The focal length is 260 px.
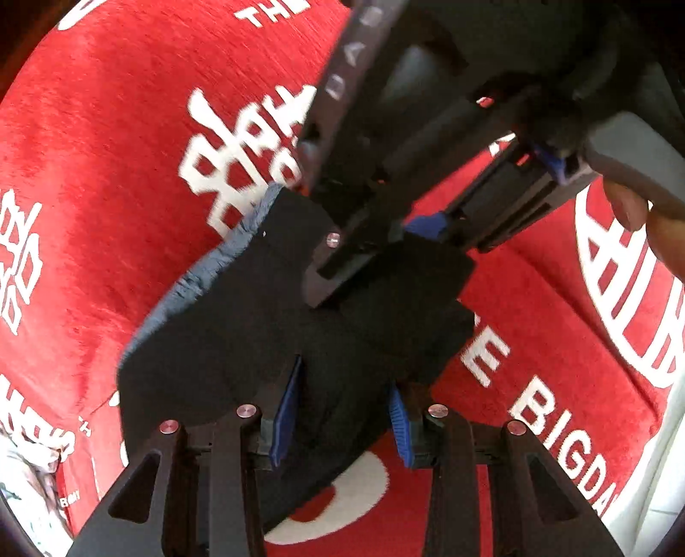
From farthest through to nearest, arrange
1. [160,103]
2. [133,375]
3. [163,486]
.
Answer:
[160,103] > [133,375] > [163,486]

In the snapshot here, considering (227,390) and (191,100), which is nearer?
(227,390)

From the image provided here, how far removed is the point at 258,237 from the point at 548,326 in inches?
9.49

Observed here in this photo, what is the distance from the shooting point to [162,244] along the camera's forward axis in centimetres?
22.0

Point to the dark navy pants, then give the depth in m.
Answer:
[266, 309], 0.144 m

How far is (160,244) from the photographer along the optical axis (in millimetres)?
219

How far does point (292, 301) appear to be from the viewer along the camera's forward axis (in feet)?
0.47

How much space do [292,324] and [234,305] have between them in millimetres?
38

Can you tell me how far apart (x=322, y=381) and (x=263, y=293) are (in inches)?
2.40

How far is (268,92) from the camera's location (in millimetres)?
202

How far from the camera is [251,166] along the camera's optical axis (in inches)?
9.18

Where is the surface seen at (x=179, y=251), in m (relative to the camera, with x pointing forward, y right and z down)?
(0.231, -0.167, -0.041)

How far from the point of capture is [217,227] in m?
0.24

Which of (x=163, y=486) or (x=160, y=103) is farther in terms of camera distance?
(x=160, y=103)

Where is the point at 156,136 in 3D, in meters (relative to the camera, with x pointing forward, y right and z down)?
(0.173, -0.179, -0.148)

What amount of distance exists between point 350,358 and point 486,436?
7.8 cm

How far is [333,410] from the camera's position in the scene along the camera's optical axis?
4.88 inches

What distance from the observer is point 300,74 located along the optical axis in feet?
0.66
